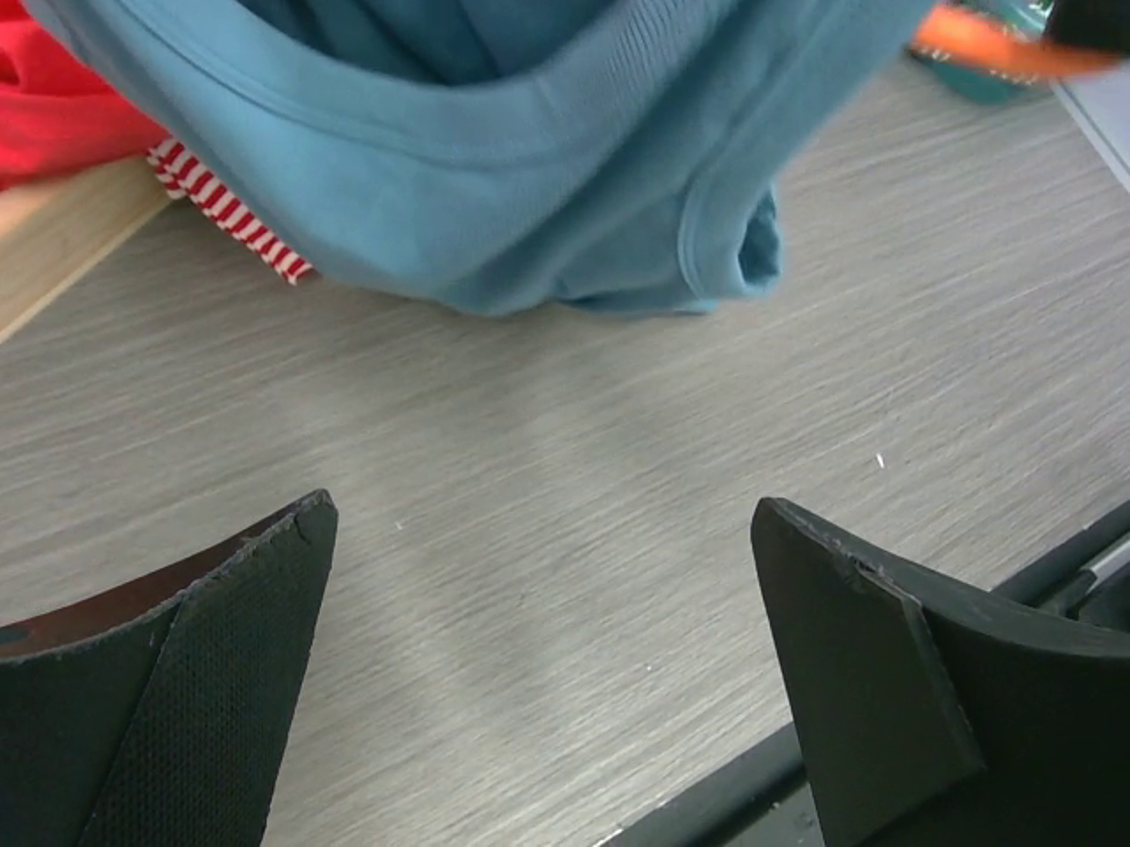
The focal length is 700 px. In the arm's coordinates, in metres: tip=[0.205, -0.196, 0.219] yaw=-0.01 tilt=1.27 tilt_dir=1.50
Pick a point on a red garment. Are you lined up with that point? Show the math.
Red garment: pixel (64, 122)
Going straight down, the gripper lands at: (462, 619)
Gap right in the image ≈ -0.175 m
Gap up in the image ≈ 0.172 m
Image right, in the arm's axes = (cos(yaw), sin(yaw)) = (cos(-0.01), sin(-0.01)) = (1.000, -0.010)
Image up, in the arm's axes = (-sin(yaw), cos(yaw)) = (0.010, 1.000)
Move = gap right × image right + gap up × image up = -0.175 × (1.000, -0.010) + 0.172 × (0.010, 1.000) = (-0.173, 0.174) m
New position = tip + move = (0.205, -0.196) + (-0.173, 0.174) = (0.032, -0.022) m
Length of the move = √((-0.173)² + 0.174²) = 0.245 m
Lined up (within 0.02 m)? 0.245 ≥ 0.02, so no
